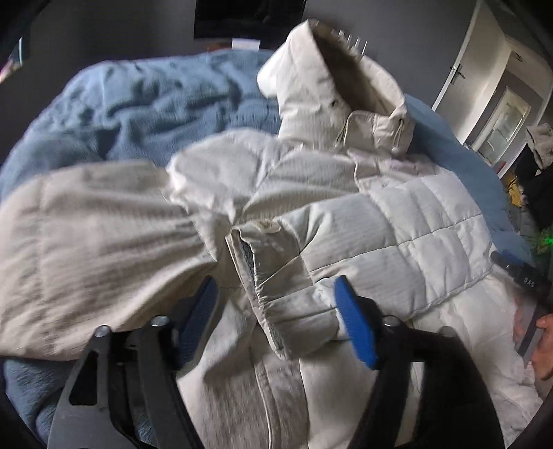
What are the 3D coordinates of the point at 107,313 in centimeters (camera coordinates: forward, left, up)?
(8.9, 10.0, -5.1)

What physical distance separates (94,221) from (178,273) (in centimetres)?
8.4

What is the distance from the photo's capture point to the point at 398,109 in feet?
0.875

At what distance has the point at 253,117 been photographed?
333mm

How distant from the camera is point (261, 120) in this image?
33.4 cm

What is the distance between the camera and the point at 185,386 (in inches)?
3.72

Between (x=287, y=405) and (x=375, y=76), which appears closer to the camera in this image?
(x=287, y=405)

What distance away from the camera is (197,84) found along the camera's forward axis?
0.352 m

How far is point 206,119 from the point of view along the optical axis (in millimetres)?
308

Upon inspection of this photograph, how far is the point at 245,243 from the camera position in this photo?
14.8cm

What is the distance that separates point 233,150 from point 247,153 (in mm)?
18

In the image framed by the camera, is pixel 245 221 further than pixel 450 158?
No

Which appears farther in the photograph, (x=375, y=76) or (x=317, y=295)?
(x=375, y=76)

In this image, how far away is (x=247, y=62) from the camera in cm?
46.9

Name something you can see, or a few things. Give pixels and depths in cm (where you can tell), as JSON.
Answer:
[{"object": "quilted jacket", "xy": [397, 224]}, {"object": "hood", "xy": [321, 79], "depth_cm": 24.8}]

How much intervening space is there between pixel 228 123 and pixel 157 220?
9.19 inches

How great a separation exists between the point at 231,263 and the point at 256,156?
5.64 inches

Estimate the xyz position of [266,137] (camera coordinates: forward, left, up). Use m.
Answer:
(0.272, 0.013, 0.121)
